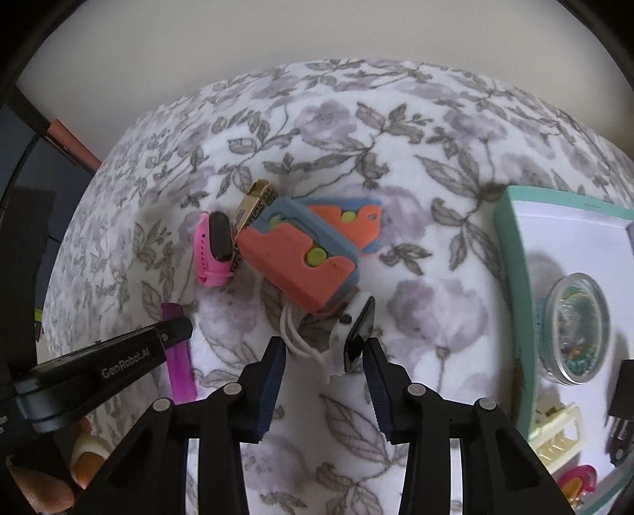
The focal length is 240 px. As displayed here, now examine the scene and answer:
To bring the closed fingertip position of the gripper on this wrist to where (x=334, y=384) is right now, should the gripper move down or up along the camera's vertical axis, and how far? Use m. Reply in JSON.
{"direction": "down", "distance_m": 0.028}

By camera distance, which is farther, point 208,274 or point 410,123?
point 410,123

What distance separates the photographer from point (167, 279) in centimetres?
20.1

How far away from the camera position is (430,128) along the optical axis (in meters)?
0.18

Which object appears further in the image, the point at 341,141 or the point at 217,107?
the point at 217,107

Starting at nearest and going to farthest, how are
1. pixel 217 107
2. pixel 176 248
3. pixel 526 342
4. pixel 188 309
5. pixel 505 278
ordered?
pixel 526 342
pixel 505 278
pixel 188 309
pixel 176 248
pixel 217 107

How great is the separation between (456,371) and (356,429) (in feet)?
0.23

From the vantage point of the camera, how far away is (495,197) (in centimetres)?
14.8

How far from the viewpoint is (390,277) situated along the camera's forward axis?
0.15m

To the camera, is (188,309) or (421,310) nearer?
(421,310)

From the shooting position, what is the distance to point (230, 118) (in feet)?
0.87

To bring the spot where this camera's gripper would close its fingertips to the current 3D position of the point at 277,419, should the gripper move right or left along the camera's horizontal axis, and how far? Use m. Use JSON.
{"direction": "left", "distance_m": 0.030}

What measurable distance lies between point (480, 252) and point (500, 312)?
43mm

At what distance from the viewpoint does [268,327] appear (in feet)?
0.53

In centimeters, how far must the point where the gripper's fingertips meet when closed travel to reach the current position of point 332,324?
2.5

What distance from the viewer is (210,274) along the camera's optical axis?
0.15 m

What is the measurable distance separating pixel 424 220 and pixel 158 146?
0.43m

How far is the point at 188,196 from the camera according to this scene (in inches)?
9.01

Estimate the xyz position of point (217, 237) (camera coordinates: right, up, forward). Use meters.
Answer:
(-0.071, 0.028, 0.154)

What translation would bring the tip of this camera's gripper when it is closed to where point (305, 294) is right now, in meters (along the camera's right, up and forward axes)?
(-0.009, 0.029, -0.003)

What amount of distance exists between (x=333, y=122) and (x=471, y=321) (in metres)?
0.22

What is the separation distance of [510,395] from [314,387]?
131 millimetres

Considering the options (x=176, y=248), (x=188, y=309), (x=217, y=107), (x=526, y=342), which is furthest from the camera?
(x=217, y=107)

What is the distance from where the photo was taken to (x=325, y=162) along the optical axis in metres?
0.19

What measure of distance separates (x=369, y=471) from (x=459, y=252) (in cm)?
15.5

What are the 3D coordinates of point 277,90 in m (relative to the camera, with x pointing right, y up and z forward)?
(-0.062, 0.262, 0.262)

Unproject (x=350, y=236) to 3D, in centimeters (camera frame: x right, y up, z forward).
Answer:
(1.8, 2.5, 14.5)
